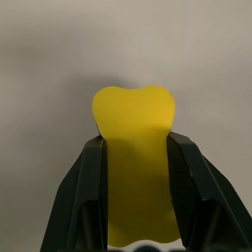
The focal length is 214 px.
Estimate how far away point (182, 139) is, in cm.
8.2
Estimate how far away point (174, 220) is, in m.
0.085
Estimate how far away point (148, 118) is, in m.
0.092
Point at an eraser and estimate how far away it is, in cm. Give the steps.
Position in the image: (134, 155)
Edge pixels: (133, 89), (138, 240)
Size in the image = sqrt((138 - 133)^2 + (240 - 89)^2) = 151 px
Physical size ≈ 6.3 cm
Depth = focal length * physical size / size in the image = 214 * 6.3 / 151 = 8.9 cm
